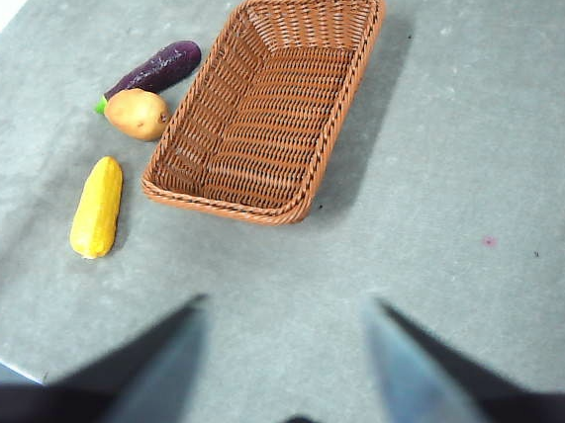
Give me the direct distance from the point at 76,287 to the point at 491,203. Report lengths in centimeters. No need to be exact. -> 44cm
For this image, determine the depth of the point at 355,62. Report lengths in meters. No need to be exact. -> 0.44m
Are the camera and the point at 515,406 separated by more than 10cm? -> No
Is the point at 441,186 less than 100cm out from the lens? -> Yes
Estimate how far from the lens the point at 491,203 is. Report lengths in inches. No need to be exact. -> 15in
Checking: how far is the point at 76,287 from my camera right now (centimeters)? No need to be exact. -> 51cm
